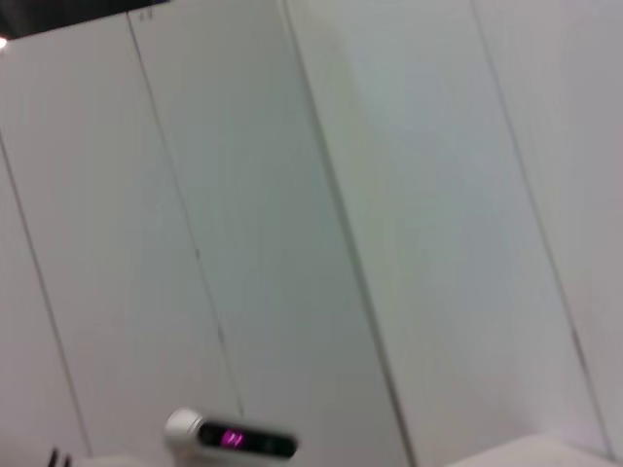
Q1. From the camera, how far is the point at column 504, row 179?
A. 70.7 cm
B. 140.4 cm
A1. A

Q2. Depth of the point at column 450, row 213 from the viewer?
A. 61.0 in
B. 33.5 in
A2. B

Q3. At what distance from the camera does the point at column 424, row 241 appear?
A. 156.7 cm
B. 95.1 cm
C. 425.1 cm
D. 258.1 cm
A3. B

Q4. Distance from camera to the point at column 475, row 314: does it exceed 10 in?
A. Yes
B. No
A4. A

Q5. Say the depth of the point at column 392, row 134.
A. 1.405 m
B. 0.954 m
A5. B

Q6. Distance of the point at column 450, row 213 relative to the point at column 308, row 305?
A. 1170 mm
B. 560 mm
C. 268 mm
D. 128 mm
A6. B

